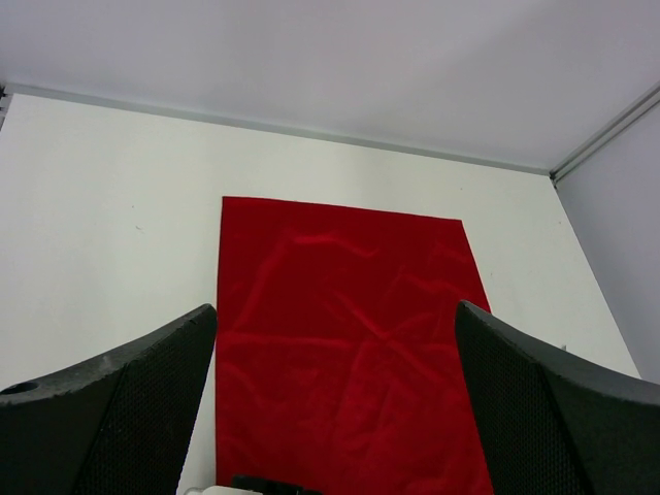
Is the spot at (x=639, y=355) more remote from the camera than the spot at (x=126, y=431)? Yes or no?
yes
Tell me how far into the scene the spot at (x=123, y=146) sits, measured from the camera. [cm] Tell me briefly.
Approximately 64.4 cm.
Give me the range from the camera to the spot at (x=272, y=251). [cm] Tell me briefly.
It's roughly 64.1 cm from the lens.
